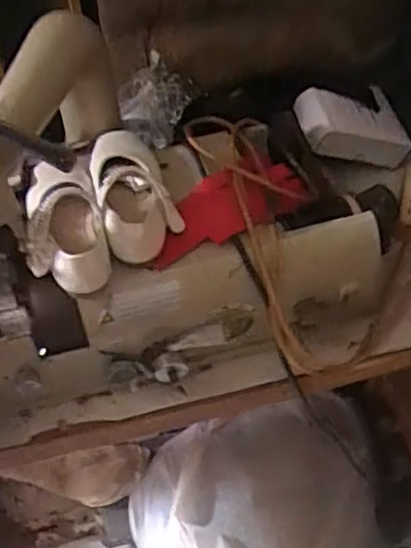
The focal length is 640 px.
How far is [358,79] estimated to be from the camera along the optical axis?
91.2 cm

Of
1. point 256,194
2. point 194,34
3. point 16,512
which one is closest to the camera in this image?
point 256,194

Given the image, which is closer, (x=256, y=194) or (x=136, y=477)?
(x=256, y=194)

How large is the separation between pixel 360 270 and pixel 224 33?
1.193 feet

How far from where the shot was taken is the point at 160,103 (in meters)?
0.884

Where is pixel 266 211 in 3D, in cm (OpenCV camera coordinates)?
(6.6, -6.5, 71.8)

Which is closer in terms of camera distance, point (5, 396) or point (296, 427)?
point (5, 396)

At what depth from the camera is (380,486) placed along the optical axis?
50.18 inches

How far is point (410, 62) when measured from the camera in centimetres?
89.7

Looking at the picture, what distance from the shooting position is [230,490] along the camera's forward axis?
43.49 inches

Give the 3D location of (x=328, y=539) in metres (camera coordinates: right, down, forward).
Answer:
(0.213, 0.457, 1.055)

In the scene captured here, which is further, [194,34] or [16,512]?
[16,512]

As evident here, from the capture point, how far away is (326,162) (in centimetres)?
91.6

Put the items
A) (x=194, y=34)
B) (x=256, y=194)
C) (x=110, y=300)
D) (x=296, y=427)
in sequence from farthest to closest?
(x=296, y=427), (x=194, y=34), (x=256, y=194), (x=110, y=300)

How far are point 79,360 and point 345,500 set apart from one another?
61.1 cm

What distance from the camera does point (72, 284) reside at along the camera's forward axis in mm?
634

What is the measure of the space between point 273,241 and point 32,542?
2.965 ft

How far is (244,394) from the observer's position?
738 mm

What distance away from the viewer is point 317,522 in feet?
3.475

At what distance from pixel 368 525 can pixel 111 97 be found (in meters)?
0.799

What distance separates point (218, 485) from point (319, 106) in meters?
0.651

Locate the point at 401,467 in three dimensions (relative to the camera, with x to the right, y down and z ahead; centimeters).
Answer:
(40.1, 39.9, 128.1)

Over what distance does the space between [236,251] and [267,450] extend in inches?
22.34
